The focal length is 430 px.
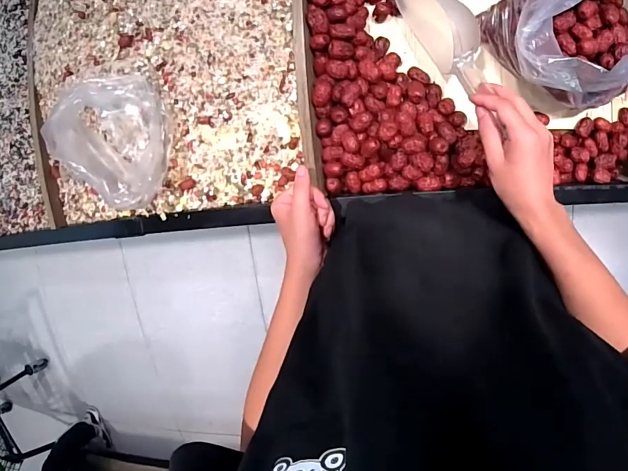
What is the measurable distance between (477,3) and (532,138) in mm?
288

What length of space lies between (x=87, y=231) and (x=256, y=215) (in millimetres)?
330

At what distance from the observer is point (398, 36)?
1.842 ft

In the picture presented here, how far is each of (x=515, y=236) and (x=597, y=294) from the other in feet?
0.370

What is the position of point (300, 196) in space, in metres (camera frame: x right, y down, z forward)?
(-0.017, -0.048, 0.534)

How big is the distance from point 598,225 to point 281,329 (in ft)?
4.413

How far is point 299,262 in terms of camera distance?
533 mm

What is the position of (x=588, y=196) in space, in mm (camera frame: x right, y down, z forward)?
(396, -61, 532)

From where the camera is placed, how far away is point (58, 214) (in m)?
0.670

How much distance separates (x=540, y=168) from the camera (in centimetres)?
39.0

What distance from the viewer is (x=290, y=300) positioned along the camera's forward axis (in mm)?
526

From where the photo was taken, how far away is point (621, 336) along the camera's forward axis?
1.188 feet

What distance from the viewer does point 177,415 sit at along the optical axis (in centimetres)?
179.2

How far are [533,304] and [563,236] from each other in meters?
0.128

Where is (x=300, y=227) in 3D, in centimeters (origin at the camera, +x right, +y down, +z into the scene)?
(-1.7, -1.0, 53.1)

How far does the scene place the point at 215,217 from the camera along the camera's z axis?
2.136 feet

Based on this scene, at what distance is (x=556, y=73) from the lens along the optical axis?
37.6 cm
